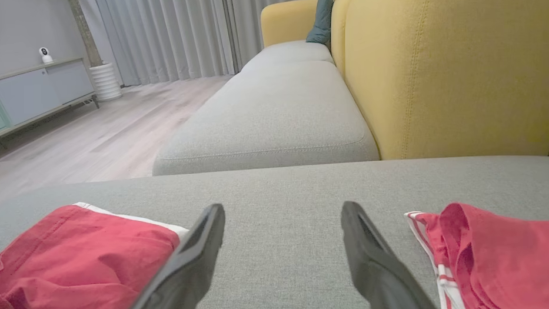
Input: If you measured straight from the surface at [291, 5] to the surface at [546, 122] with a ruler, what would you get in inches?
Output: 98.7 in
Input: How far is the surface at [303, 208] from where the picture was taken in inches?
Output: 14.1 in
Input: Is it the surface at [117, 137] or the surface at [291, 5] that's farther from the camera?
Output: the surface at [291, 5]
